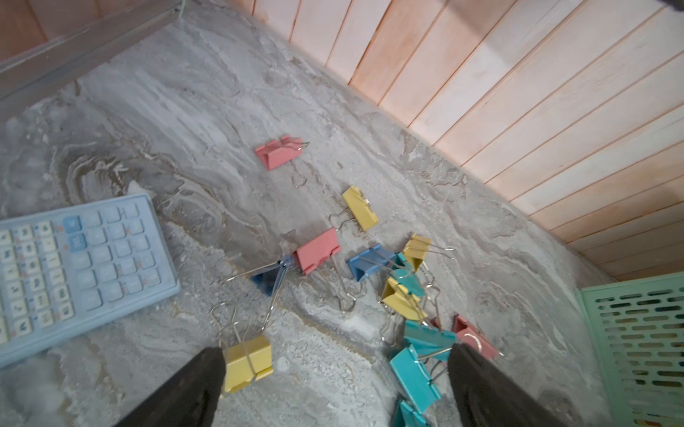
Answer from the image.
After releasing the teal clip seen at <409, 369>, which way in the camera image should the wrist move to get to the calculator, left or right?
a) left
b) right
a
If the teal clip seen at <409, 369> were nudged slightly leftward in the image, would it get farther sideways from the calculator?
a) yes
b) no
b
